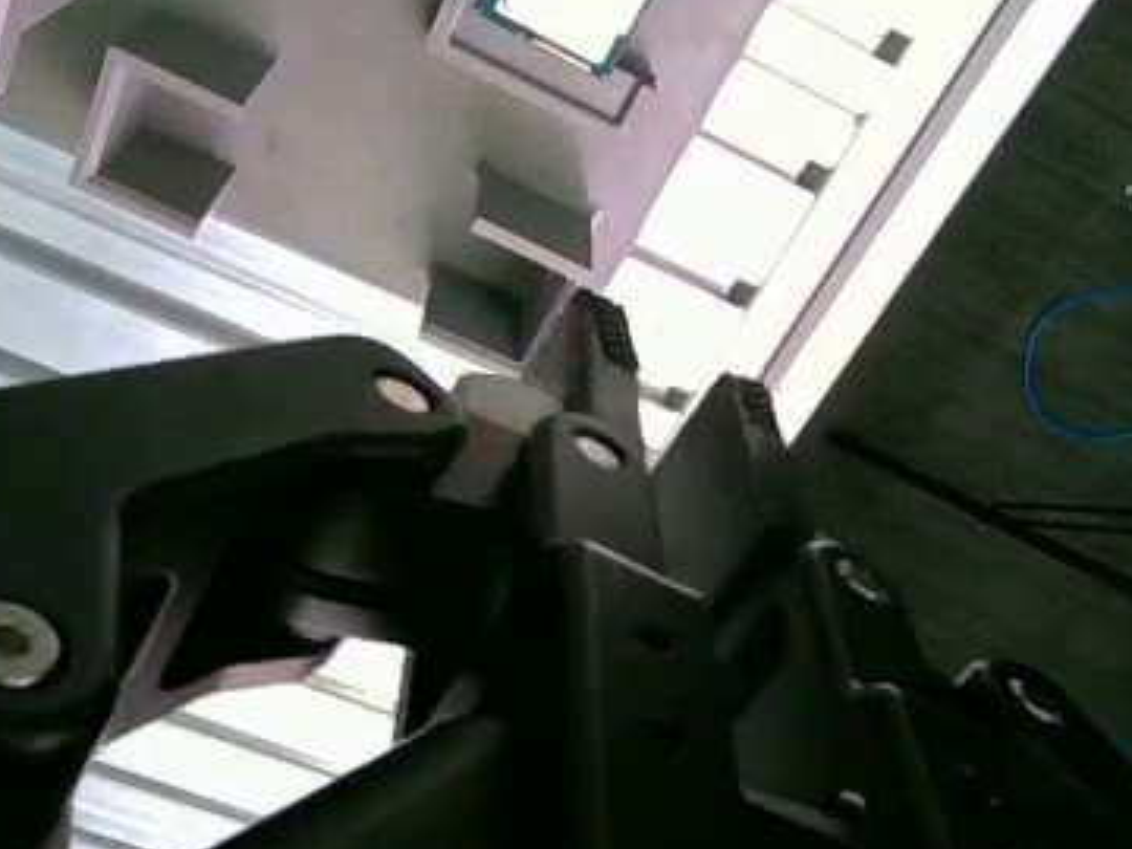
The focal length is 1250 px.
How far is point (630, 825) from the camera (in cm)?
7.4
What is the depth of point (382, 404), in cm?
11.0
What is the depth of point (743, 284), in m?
0.371
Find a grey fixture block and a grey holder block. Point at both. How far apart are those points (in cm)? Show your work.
Grey fixture block: pixel (174, 86), depth: about 29.1 cm
Grey holder block: pixel (470, 39), depth: about 31.4 cm
Offset in the image plane: about 7.0 cm
Depth offset = 31.4 - 29.1 = 2.3 cm
Distance = sqrt(offset in the image plane^2 + depth offset^2) = sqrt(7.0^2 + 2.3^2) = 7.4 cm
